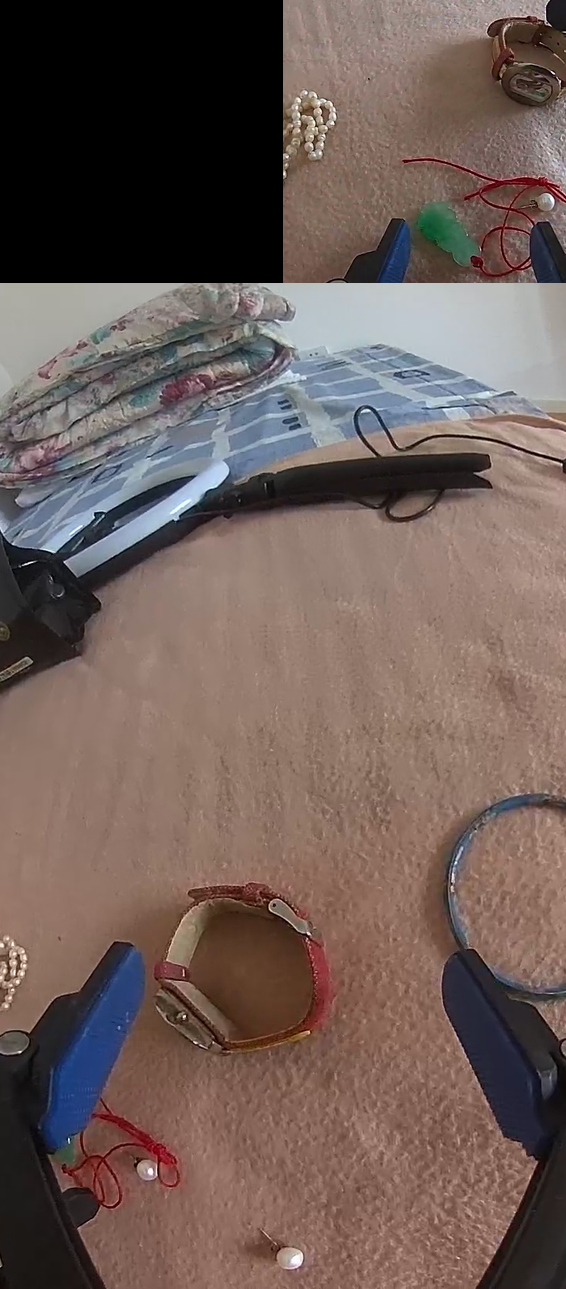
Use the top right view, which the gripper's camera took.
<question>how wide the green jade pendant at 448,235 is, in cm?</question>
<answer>1.5</answer>
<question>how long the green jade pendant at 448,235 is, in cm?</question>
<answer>3.0</answer>
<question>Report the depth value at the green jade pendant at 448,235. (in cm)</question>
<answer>13.0</answer>
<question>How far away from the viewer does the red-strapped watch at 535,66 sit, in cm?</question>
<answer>16.0</answer>
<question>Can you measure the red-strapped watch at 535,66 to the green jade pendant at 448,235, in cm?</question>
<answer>9.6</answer>
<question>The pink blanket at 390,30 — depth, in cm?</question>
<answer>18.1</answer>
